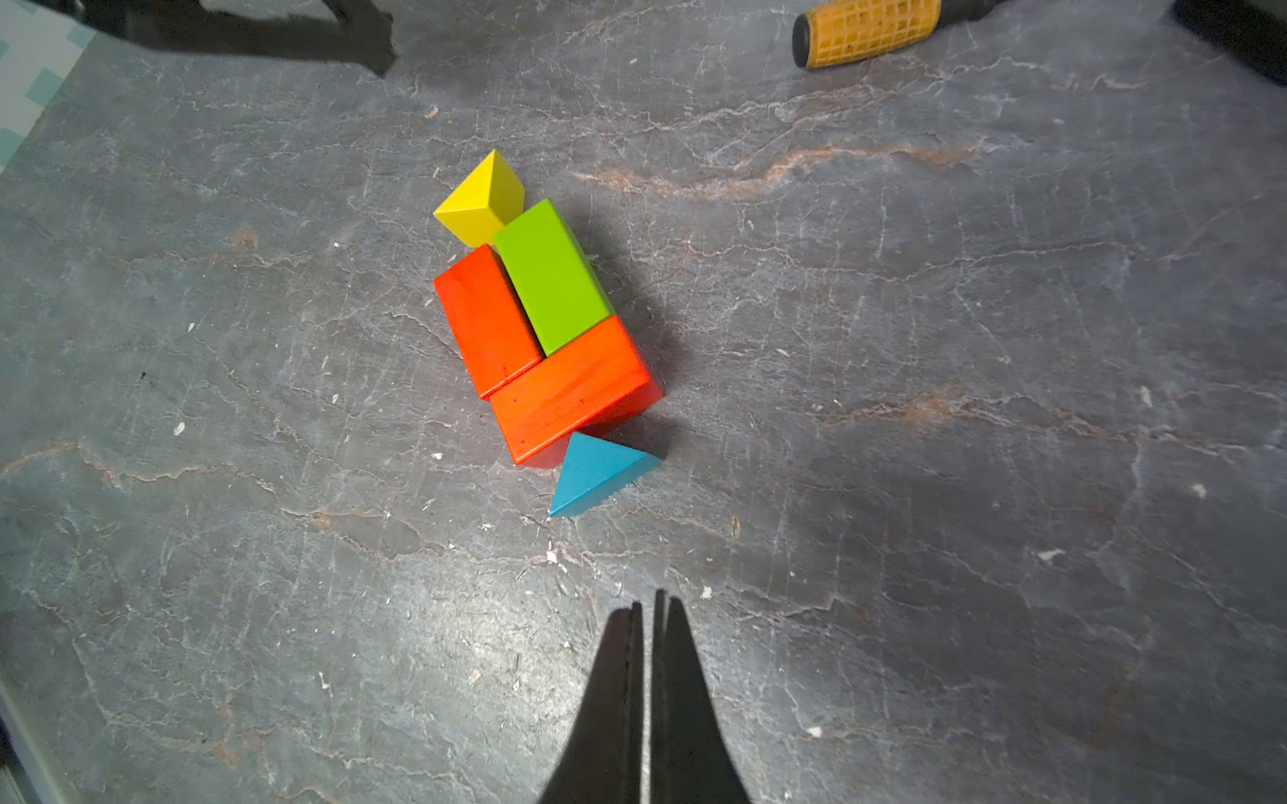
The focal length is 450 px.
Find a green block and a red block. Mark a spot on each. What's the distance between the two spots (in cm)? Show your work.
Green block: at (552, 275), depth ≈ 18.5 cm
Red block: at (476, 291), depth ≈ 19.2 cm
Offset in the image plane ≈ 3.4 cm
Depth offset = 19.2 - 18.5 = 0.7 cm
Total distance = √(offset in the image plane² + depth offset²) = √(3.4² + 0.7²) = 3.5 cm
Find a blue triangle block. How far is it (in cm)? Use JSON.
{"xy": [600, 464], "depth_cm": 16.1}
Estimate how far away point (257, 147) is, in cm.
29.9
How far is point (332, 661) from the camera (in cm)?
20.2
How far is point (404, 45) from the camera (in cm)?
28.5
